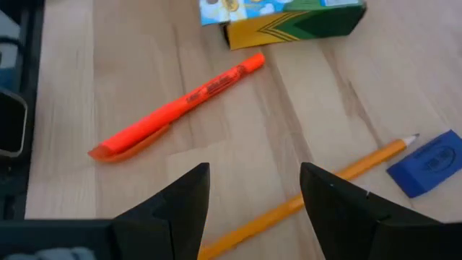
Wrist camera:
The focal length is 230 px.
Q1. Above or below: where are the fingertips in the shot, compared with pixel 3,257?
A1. Above

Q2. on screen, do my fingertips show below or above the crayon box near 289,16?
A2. Below

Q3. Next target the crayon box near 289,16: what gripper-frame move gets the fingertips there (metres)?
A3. Right: 0.031 metres; up: 0.073 metres; forward: 0.087 metres

